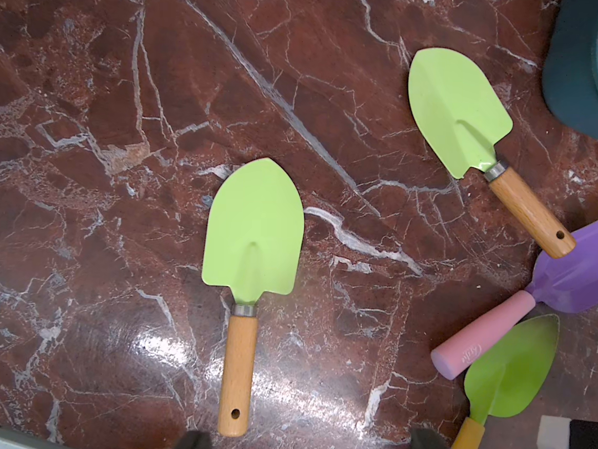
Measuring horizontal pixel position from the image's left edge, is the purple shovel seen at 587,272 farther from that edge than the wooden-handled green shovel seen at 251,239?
Yes
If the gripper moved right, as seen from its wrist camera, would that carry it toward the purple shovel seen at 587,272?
Yes
